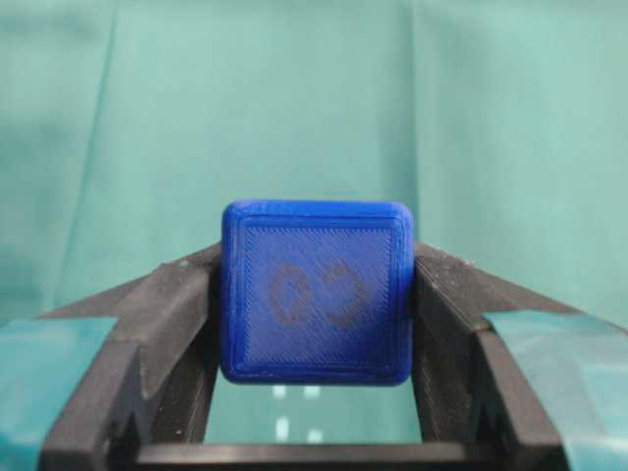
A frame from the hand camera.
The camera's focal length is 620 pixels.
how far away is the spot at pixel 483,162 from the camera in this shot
46.2 centimetres.
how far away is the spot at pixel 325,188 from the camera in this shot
44.9 centimetres.
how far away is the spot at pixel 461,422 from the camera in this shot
12.3 centimetres.
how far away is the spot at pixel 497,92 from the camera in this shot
48.5 centimetres.
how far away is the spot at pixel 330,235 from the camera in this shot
13.7 centimetres.
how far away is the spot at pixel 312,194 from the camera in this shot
44.7 centimetres.
